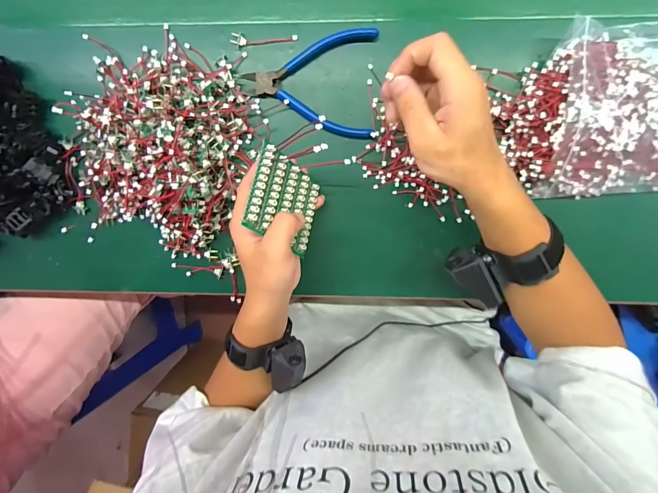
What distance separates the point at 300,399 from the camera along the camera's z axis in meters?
0.349

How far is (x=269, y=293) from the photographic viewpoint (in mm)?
314

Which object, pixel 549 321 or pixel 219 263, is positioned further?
pixel 219 263

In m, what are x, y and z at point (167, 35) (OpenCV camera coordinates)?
(-0.169, -0.221, 0.361)

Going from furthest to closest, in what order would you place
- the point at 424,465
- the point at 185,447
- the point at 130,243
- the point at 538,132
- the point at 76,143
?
the point at 130,243
the point at 76,143
the point at 538,132
the point at 185,447
the point at 424,465

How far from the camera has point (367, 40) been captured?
13.75 inches

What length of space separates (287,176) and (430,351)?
0.249m

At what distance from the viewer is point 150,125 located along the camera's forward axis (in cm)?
35.5

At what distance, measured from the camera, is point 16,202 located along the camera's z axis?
1.261ft

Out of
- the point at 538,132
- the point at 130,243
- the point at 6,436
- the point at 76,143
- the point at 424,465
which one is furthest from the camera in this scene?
the point at 6,436

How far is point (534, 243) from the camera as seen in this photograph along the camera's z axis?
290mm

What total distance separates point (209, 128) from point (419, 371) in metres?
0.335

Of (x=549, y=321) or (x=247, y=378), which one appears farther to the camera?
(x=247, y=378)

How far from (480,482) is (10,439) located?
0.676 metres

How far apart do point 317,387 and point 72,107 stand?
384mm

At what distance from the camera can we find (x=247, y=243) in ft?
0.992

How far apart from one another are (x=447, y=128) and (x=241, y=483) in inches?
12.13

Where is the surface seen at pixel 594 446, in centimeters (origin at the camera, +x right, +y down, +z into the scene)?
(19.3, 14.5, 25.1)

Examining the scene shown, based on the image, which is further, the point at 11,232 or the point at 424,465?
the point at 11,232

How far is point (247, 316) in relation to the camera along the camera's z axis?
0.336 m

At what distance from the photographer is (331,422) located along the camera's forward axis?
295mm

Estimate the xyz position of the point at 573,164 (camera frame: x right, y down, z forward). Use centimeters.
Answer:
(24.3, -8.2, 34.2)

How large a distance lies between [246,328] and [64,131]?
300 millimetres
